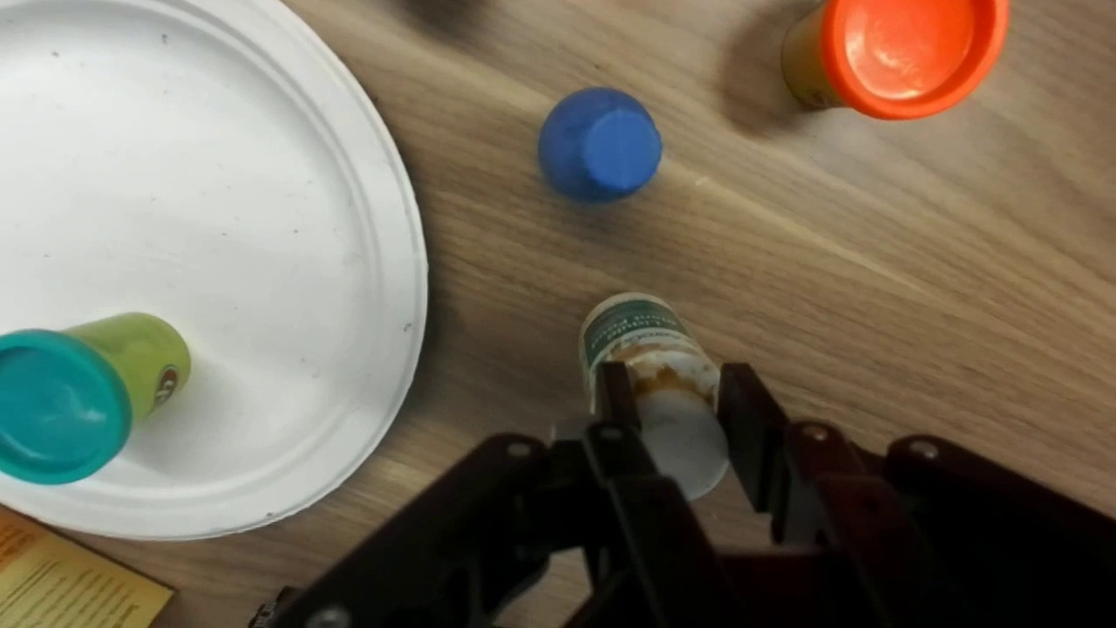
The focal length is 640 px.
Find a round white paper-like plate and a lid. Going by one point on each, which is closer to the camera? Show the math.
Round white paper-like plate: pixel (207, 197), depth ~ 23.7 cm
Lid: pixel (908, 49), depth ~ 18.4 cm
Comparison: 18.4 < 23.7
Closer to the camera: lid
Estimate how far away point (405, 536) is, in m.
0.096
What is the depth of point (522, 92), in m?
0.233
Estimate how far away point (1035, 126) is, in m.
0.244
